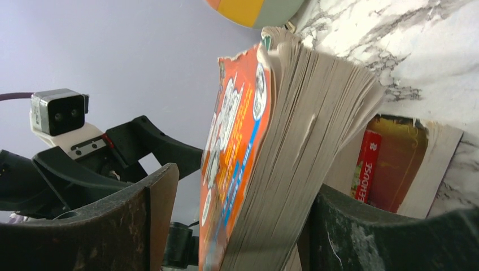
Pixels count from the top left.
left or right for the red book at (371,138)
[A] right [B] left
A
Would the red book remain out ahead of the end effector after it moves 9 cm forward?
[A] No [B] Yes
A
